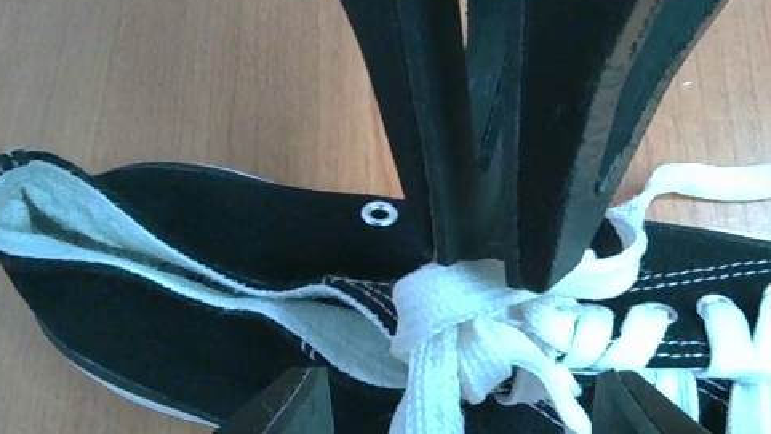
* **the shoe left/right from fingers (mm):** left: 61
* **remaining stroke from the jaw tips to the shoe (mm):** 42
